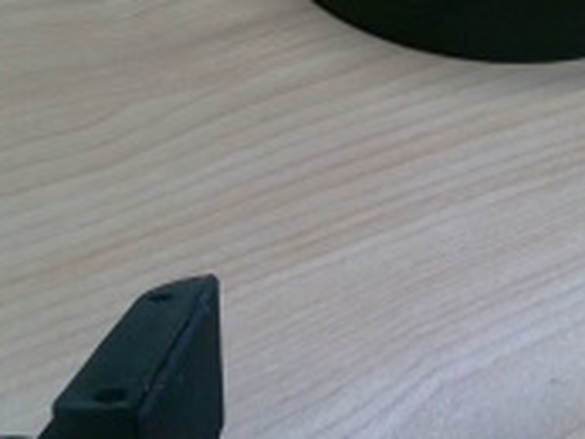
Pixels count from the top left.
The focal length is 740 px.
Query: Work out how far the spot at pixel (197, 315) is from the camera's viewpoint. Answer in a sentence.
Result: It's about 8.9 cm away.
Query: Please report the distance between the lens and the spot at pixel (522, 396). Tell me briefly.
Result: About 14.7 cm.
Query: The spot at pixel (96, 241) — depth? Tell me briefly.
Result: Looks like 17.9 cm.
